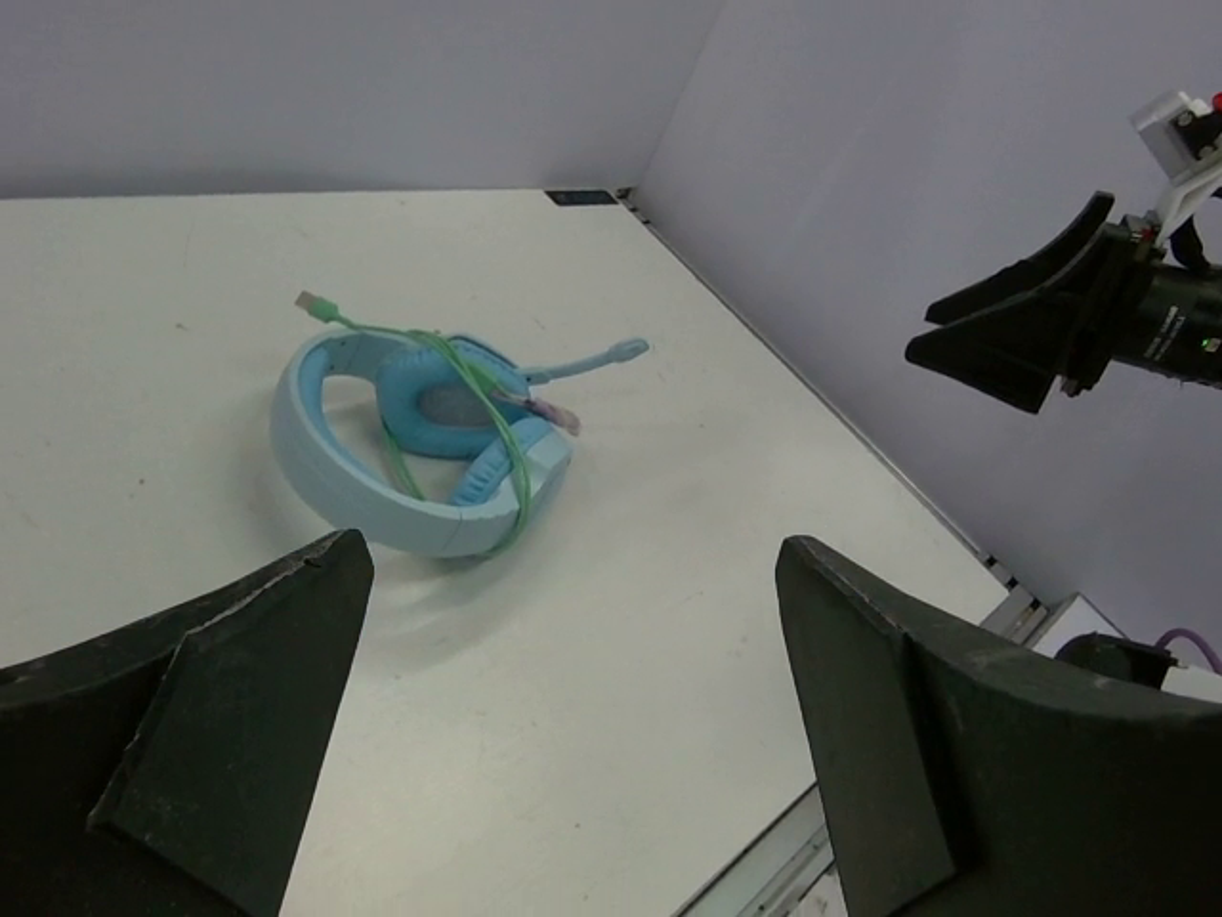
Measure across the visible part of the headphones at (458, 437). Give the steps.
Actual span ≈ 19.6 cm
Endpoints: (271, 411), (572, 453)
Span in the image = √((572 − 271)² + (453 − 411)²) = 304 px
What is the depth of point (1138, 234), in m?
0.364
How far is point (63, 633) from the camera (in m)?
0.395
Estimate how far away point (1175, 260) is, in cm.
38.5
